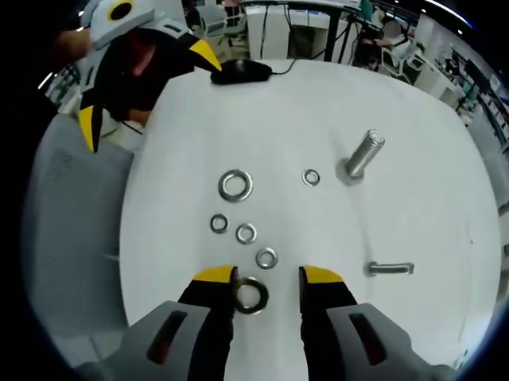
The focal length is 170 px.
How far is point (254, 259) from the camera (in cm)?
14.3
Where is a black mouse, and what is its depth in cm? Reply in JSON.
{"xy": [237, 71], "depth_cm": 23.4}
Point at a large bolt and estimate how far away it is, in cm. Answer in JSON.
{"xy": [371, 143], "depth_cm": 11.3}
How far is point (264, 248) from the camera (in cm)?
14.6
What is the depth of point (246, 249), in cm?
14.7
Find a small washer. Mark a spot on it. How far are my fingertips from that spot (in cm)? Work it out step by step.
Where the fingertips would meet: pixel (265, 271), depth ≈ 12.5 cm
Small washer: pixel (266, 252), depth ≈ 14.5 cm
Ahead = object depth - fingertip depth = 14.5 - 12.5 = 2.0 cm
Right of the fingertips ≈ 0.1 cm
Down from the fingertips ≈ -1.0 cm
Straight-line distance = √(ahead² + right² + down²) = √(2.0² + 0.1² + (-1.0)²) = 2.2 cm
